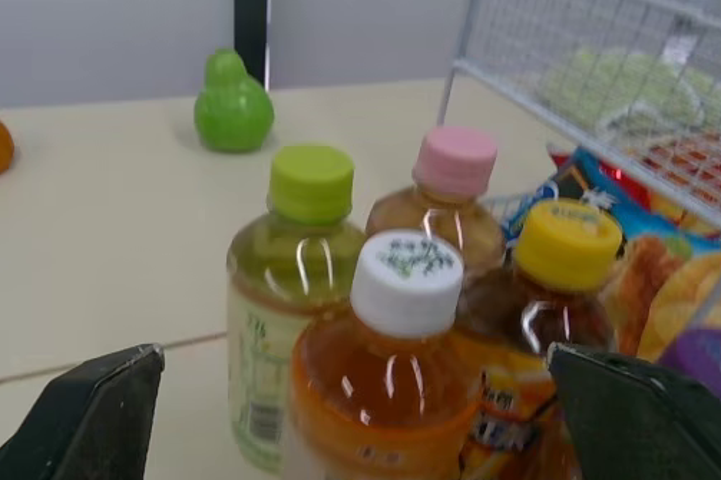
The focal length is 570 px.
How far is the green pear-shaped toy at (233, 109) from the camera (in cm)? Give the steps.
Actual span ≈ 8.7 cm
Endpoints: (233, 50), (233, 151)
Span in pixels = 151 - 50 = 101 px
Distance from the camera = focal length × actual span / span in pixels = 570 × 8.7 / 101 = 49.1 cm
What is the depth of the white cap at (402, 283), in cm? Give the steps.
Actual span ≈ 2.8 cm
Endpoints: (356, 273), (457, 295)
Span in pixels = √((457 - 356)² + (295 - 273)²) = 103 px
Distance from the camera = focal length × actual span / span in pixels = 570 × 2.8 / 103 = 15.5 cm
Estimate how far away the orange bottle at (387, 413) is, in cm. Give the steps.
Actual span ≈ 5.6 cm
Endpoints: (289, 401), (468, 424)
Span in pixels = √((468 - 289)² + (424 - 401)²) = 180 px
Distance from the camera = focal length × actual span / span in pixels = 570 × 5.6 / 180 = 17.7 cm
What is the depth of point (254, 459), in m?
0.27
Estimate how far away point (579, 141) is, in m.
0.24
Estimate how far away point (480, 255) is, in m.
0.23
